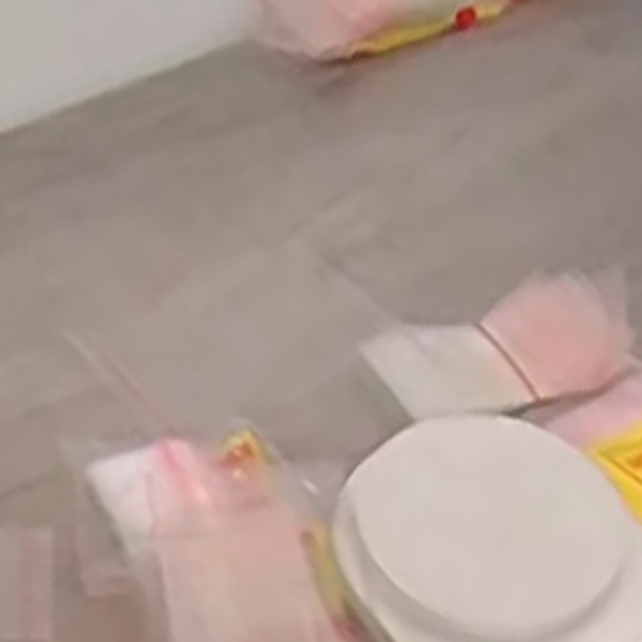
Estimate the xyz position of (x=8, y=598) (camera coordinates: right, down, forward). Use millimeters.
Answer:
(-132, 117, 605)

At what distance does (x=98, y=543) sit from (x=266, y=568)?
7.9cm

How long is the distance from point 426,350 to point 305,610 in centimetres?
17.0

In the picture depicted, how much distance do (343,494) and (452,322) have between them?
0.15 m

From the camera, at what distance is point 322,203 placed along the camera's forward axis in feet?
2.73

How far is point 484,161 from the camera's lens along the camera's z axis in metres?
0.86

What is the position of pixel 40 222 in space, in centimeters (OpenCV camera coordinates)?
(-15.7, -5.5, 81.5)

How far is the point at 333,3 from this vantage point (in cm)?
94.4

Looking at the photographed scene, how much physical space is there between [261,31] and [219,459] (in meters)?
0.38

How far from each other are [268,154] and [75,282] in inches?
6.26

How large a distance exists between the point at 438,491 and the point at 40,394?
21.2 cm

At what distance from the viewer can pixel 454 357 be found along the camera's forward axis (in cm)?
71.4

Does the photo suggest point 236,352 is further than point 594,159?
No

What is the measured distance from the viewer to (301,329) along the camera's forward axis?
74.5cm

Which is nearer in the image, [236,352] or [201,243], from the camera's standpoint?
[236,352]

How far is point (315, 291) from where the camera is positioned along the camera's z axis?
0.77 metres

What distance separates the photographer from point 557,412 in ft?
2.23

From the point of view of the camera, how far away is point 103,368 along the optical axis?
0.72 metres

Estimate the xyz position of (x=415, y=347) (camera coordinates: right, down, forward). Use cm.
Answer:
(4.6, 1.3, 70.9)

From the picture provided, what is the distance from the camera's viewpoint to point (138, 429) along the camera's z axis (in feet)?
2.26
